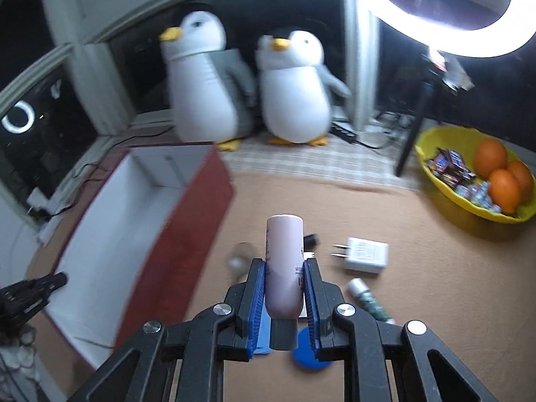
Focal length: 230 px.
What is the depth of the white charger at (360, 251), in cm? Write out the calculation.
Real size ≈ 3.9 cm
Edges: (357, 271), (363, 239)
Apparent size = √((363 - 357)² + (271 - 239)²) = 33 px
Distance = focal length · real size / apparent size = 230 · 3.9 / 33 = 27.2 cm
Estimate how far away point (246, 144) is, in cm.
45.3
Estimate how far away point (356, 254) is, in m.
0.258
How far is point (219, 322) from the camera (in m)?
0.072
